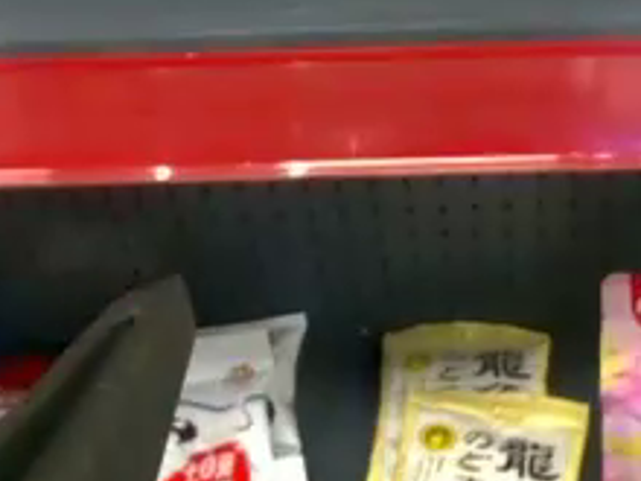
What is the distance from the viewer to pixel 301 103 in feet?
1.03

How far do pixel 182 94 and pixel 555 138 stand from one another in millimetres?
118

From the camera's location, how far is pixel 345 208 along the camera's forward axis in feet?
2.44

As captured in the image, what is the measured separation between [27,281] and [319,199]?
250mm

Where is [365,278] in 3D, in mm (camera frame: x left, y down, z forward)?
(-41, 32, 780)

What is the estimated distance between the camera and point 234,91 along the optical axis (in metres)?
0.32

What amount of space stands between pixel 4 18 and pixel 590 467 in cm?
50.0

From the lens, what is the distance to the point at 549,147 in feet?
1.00

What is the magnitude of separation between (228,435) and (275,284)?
15.3 cm

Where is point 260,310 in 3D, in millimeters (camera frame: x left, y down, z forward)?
(43, 59, 810)

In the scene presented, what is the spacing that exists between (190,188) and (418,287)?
191 millimetres

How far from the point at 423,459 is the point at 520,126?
0.41 meters

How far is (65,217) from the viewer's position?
775 millimetres

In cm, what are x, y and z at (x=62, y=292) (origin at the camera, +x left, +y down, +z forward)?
(20.1, 4.5, 82.3)

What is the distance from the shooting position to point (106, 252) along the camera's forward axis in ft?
2.60

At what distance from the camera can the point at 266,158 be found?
1.055ft

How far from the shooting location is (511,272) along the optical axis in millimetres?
760

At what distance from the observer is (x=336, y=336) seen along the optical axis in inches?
32.00
